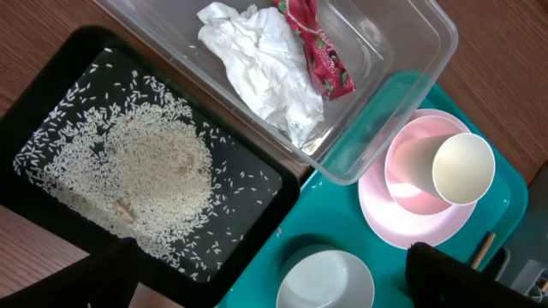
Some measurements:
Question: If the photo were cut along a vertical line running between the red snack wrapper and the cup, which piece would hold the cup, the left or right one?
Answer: right

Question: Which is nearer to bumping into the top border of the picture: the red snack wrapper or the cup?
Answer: the red snack wrapper

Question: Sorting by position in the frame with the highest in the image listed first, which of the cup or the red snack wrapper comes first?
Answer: the red snack wrapper

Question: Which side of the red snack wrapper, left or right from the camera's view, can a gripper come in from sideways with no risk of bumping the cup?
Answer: left

